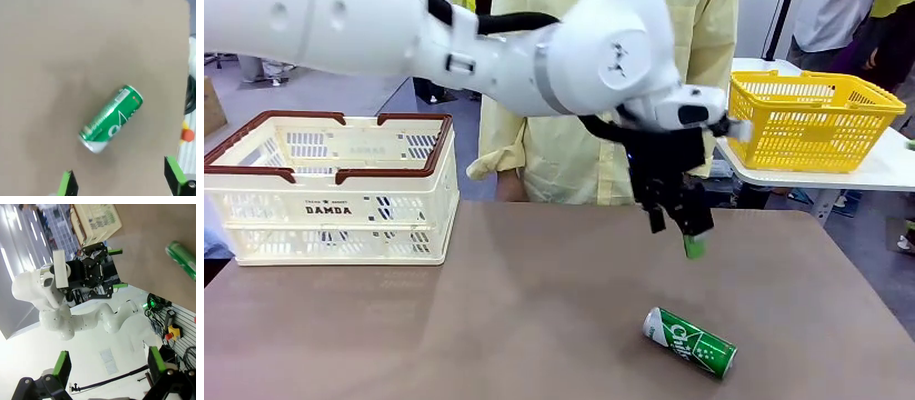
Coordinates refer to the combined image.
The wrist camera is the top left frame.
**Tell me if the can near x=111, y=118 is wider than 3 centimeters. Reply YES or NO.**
YES.

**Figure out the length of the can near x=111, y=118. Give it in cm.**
13.5 centimeters.

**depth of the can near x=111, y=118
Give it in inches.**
11.3 inches.

